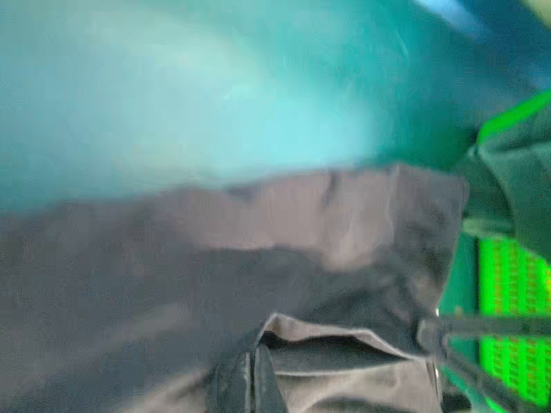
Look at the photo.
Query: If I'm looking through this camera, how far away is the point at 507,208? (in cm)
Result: 19.5
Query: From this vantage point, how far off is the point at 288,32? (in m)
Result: 0.164
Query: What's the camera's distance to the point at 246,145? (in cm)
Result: 14.1
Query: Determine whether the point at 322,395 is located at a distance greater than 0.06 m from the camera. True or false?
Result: True.
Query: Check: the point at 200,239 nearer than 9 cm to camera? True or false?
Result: False.
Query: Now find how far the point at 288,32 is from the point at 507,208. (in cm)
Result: 20.3
